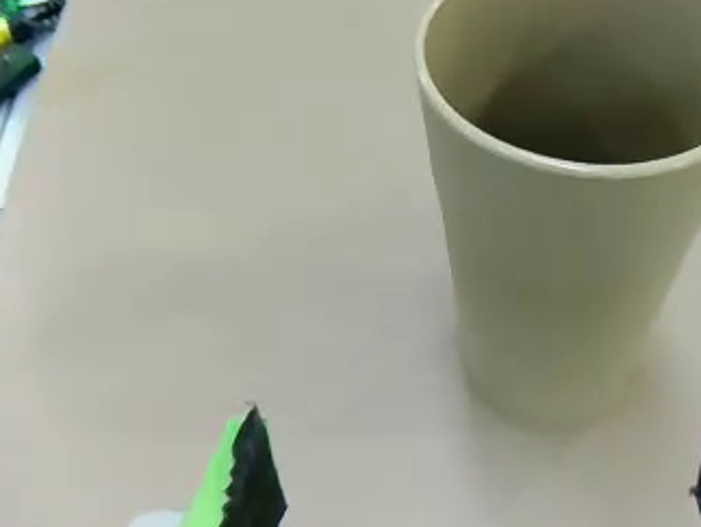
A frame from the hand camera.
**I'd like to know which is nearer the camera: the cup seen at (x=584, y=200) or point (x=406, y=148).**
The cup seen at (x=584, y=200).

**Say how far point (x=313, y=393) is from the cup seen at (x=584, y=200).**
17.4 centimetres.

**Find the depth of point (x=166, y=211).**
37.6 centimetres.

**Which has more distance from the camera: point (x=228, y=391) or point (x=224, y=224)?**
Point (x=224, y=224).

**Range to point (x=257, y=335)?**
33.0 centimetres.

